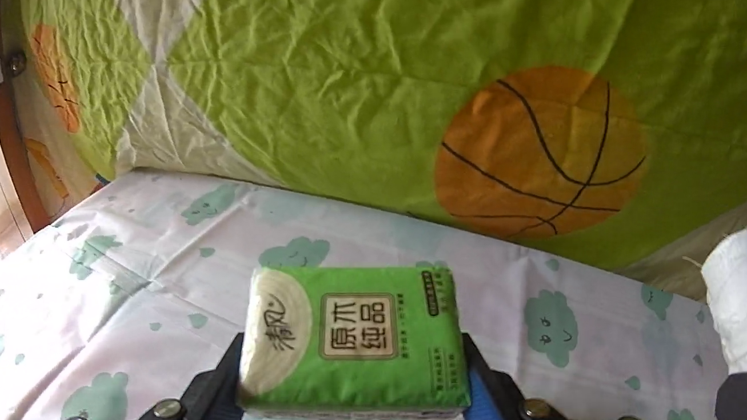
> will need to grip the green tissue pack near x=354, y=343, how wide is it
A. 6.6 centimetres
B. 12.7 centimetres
A
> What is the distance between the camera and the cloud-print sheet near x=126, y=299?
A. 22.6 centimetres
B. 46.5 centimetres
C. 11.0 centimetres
A
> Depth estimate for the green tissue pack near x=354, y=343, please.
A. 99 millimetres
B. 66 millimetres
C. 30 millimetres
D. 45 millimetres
A
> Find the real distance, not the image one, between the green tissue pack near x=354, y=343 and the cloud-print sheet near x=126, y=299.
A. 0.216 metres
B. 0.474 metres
A
